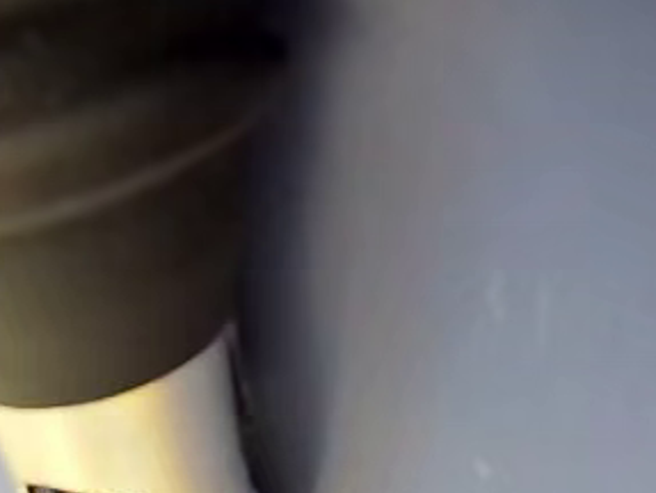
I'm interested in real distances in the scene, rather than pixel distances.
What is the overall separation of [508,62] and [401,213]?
0.017 metres

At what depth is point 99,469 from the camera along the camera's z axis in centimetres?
7.1

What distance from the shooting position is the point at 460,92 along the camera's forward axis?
0.065 meters

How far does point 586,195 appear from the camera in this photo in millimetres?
65

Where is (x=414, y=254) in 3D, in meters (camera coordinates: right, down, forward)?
(0.009, 0.001, 0.072)

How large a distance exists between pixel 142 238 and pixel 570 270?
0.132 feet

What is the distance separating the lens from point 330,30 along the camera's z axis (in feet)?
0.218

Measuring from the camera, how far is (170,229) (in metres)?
0.061

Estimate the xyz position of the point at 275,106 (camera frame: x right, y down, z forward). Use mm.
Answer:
(-5, -14, 69)

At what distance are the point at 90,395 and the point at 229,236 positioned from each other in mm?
21

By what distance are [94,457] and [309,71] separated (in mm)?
45

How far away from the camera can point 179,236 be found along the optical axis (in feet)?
0.205

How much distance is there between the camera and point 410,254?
7.2cm

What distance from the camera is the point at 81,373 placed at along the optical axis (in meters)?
0.064

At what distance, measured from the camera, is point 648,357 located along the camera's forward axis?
67 mm

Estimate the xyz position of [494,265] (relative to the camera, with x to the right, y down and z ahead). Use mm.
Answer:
(16, 2, 69)
